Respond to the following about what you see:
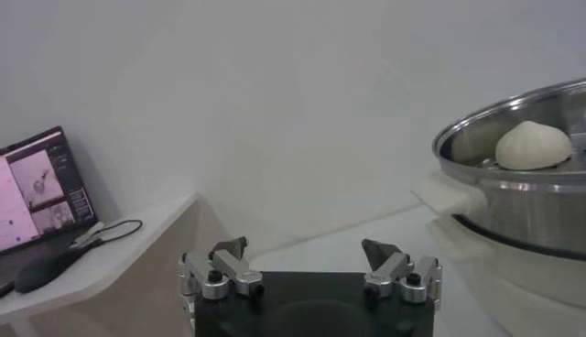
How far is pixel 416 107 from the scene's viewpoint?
2.059ft

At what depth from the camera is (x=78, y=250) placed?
54.9 cm

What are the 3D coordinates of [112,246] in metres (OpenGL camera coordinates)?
(-0.325, -0.137, -0.532)

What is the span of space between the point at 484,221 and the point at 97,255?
586 mm

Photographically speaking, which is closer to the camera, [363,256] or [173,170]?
[363,256]

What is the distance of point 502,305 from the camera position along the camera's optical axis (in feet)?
1.09

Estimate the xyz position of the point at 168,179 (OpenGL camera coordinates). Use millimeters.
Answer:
(-308, -22, -732)

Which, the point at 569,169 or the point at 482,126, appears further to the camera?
the point at 482,126

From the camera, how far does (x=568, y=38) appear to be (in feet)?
1.80

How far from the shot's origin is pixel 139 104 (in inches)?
27.17

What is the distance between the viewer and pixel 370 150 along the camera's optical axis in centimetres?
66.3

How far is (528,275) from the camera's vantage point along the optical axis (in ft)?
0.91

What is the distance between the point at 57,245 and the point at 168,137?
34.5 cm

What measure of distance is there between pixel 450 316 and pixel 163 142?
658mm

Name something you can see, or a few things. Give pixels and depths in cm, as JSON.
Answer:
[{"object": "steamer wall", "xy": [522, 211], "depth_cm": 25.1}]

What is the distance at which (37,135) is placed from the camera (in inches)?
27.28

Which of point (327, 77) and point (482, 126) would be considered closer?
point (482, 126)

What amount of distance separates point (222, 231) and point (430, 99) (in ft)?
1.86
